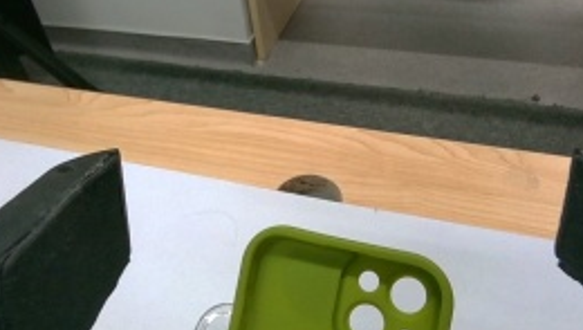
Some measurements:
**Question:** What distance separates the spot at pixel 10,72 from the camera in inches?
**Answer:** About 58.1 inches.

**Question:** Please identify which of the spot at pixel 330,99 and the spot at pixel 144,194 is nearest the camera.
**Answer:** The spot at pixel 144,194.

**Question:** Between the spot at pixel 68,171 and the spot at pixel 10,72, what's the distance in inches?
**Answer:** About 64.6 inches.

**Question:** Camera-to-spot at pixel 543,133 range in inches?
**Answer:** About 49.7 inches.

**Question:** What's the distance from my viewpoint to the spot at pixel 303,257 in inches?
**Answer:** About 7.2 inches.

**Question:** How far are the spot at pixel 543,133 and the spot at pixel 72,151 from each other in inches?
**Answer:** About 47.2 inches.

